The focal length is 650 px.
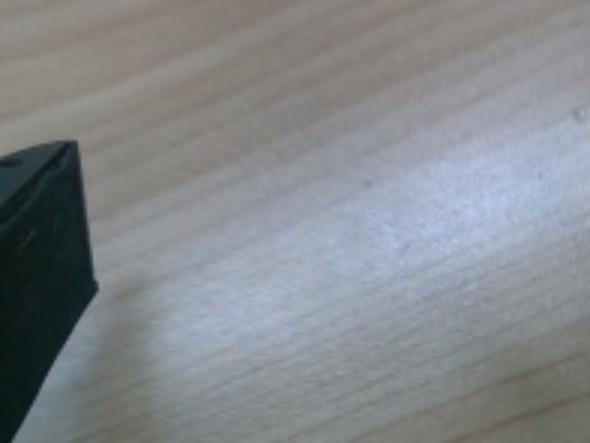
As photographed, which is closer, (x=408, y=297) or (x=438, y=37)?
(x=408, y=297)

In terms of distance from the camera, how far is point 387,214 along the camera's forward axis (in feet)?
0.404

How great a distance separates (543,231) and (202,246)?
0.211 feet

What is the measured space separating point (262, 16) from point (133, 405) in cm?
8.5

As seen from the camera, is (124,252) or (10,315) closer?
(10,315)

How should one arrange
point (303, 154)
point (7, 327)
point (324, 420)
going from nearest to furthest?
point (7, 327) < point (324, 420) < point (303, 154)

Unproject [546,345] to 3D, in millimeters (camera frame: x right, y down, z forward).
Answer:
(44, 22, 114)

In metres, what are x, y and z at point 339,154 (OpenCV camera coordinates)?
(0.009, -0.013, 0.128)

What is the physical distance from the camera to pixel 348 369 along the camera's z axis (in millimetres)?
111

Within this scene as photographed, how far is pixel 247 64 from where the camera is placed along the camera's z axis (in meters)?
0.136

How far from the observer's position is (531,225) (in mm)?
123

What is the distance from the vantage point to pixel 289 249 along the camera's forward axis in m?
0.119

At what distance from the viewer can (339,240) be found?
121 millimetres

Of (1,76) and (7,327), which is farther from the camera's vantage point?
(1,76)

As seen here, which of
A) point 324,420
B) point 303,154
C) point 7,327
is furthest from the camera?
point 303,154

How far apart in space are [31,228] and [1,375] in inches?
0.69

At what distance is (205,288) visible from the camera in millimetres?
116

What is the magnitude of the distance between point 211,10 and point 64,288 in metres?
0.077

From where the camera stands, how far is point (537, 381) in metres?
0.111

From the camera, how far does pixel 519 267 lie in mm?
120

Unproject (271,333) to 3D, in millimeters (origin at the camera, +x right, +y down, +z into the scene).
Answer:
(-4, 19, 113)

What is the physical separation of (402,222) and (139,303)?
1.97 inches

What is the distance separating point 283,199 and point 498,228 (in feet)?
0.135
